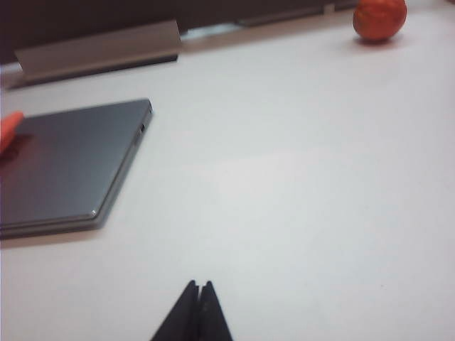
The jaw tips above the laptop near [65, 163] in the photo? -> no
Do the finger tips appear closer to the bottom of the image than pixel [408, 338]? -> no
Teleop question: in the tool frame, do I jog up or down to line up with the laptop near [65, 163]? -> down
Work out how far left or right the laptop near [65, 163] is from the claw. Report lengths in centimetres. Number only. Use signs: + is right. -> -17.7
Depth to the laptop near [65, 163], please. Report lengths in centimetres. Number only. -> 35.4
